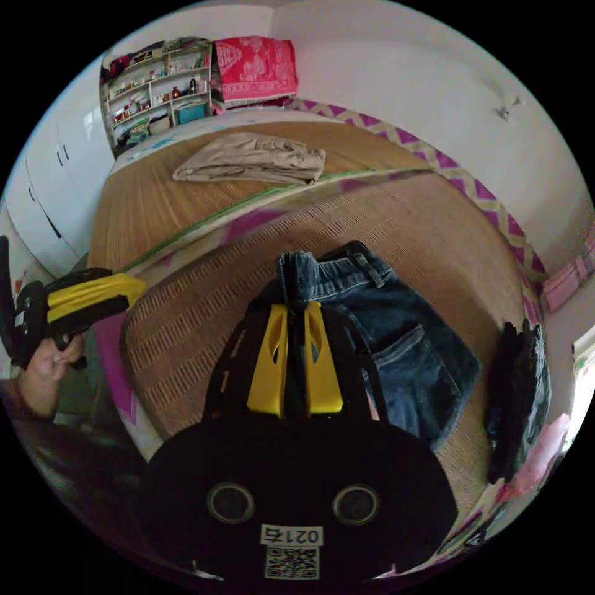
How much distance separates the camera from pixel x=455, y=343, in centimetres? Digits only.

35

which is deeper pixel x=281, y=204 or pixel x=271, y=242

pixel x=281, y=204

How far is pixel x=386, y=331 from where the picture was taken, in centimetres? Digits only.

34

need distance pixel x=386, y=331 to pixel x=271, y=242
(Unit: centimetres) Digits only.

33

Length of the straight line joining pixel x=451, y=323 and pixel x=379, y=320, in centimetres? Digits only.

28

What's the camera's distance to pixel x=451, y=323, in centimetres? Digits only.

40

